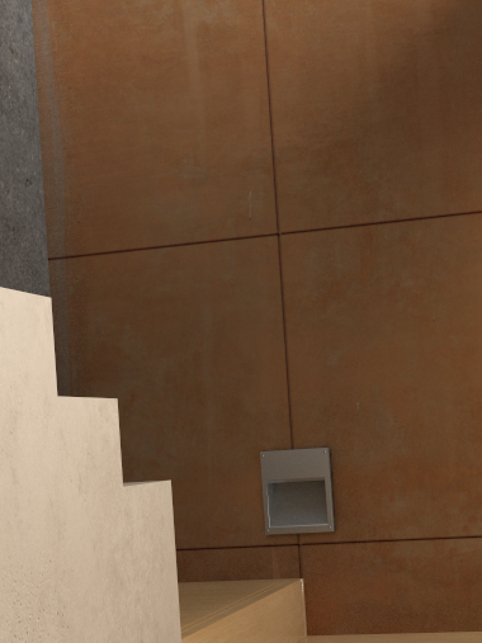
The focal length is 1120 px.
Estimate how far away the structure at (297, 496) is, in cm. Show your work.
Opposite edges: (297, 449), (297, 533)
True size: about 26.5 cm
Apparent size = 533 - 449 = 84 px
Depth = focal length * true size / apparent size = 1120 * 26.5 / 84 = 353.3 cm
